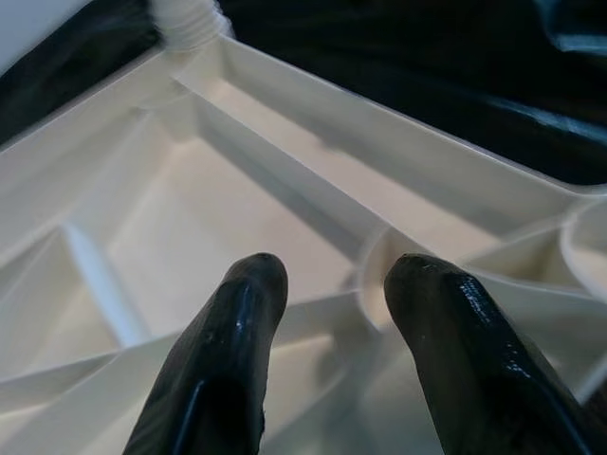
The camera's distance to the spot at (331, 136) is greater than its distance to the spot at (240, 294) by 12.3 cm.
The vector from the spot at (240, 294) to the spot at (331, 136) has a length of 13.8 cm.
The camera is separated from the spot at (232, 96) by 24.8 cm.
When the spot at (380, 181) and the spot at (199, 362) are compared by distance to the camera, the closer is the spot at (199, 362).
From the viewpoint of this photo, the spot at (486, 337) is 6.3 cm away.
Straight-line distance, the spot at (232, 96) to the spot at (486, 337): 22.4 cm.
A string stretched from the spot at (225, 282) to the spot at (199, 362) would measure 2.3 cm.
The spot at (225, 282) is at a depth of 8.2 cm.
